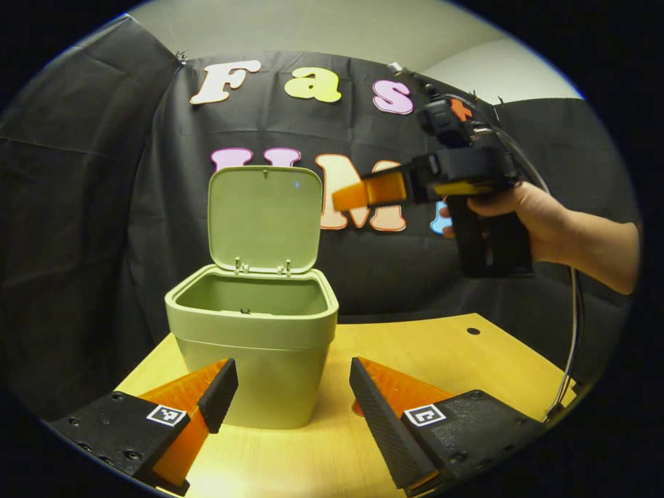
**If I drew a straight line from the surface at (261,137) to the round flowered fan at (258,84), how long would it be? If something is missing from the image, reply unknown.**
unknown

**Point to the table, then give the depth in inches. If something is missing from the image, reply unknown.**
(456,364), 18.4 in

